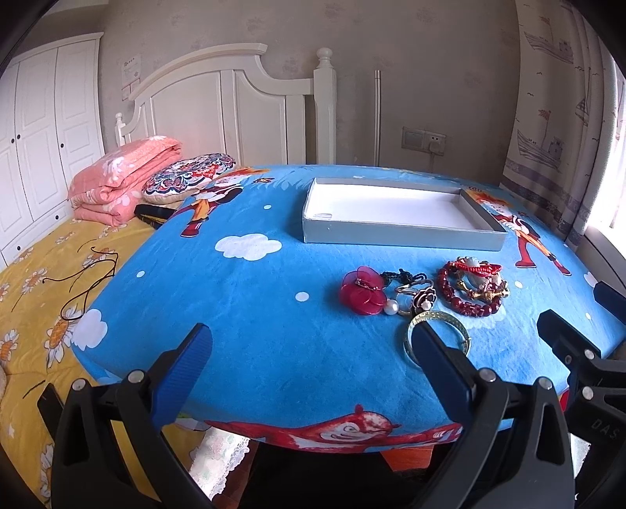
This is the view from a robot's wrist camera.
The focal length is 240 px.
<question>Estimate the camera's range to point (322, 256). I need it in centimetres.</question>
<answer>28.2 cm</answer>
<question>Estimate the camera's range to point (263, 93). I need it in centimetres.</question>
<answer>82.8 cm</answer>
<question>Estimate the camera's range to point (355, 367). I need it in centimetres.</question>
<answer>16.6 cm</answer>
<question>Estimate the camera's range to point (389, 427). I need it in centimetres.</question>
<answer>12.7 cm</answer>
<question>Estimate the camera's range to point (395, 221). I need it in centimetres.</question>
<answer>33.4 cm</answer>
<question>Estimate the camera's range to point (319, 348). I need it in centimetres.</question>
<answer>18.2 cm</answer>
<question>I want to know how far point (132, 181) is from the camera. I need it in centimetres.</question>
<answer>81.4 cm</answer>
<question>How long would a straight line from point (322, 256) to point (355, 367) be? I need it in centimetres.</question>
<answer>14.5 cm</answer>
